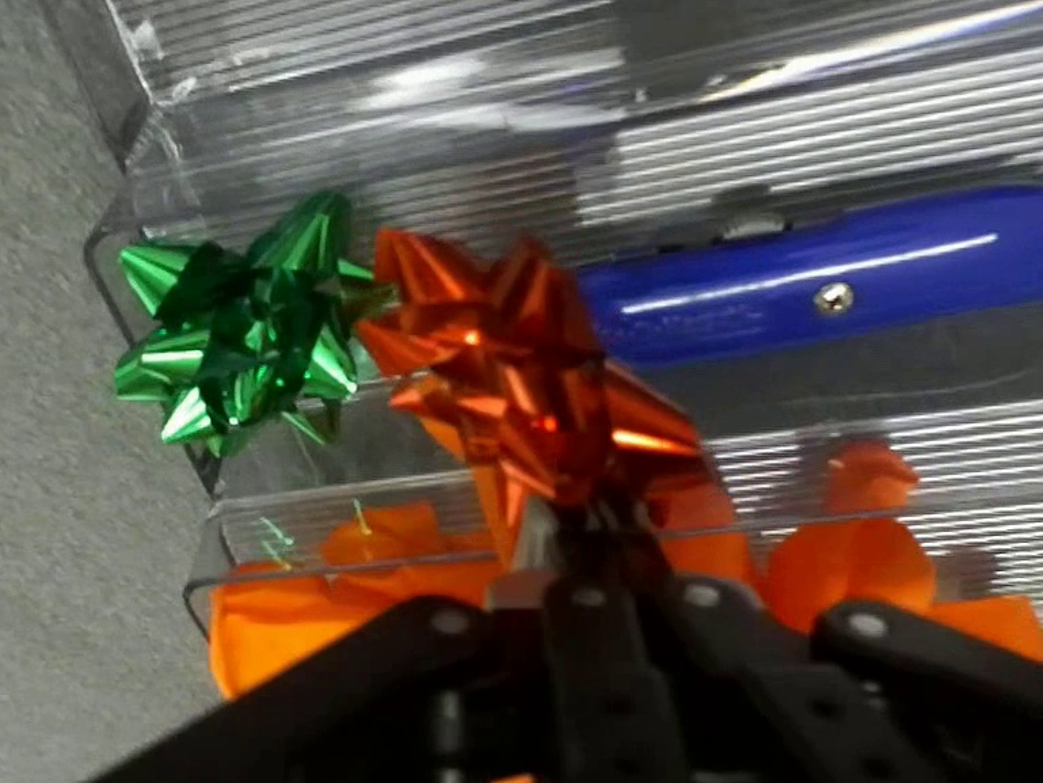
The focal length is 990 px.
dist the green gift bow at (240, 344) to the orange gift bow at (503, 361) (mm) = 87
